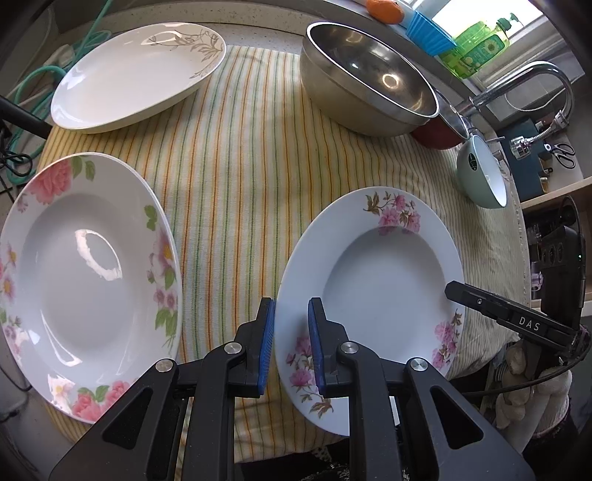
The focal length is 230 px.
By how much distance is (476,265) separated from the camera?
0.247 metres

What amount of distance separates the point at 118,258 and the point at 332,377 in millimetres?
146

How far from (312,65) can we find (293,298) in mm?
171

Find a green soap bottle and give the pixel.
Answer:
(481, 44)

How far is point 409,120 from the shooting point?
142 mm

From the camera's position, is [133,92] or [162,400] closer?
[162,400]

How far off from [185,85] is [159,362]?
0.698 ft

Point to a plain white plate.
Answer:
(136, 74)

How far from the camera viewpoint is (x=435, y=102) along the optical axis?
15.9 cm

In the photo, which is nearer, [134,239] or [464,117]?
[134,239]

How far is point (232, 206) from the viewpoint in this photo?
0.153m

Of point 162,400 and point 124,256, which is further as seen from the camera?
point 124,256

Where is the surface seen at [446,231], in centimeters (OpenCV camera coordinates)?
(14.6, -1.4, 18.1)

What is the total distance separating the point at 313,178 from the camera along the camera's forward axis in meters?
0.175

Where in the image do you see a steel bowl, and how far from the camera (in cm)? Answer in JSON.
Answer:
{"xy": [370, 81], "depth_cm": 18.6}

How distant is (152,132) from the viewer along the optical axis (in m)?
0.139

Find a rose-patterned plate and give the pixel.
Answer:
(81, 281)

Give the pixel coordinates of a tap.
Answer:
[541, 66]

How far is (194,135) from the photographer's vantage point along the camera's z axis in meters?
0.150

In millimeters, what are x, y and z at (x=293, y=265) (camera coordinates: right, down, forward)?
(1, 11, 127)

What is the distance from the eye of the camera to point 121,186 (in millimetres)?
107

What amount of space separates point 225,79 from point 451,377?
42.7cm

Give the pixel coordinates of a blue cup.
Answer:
[429, 33]
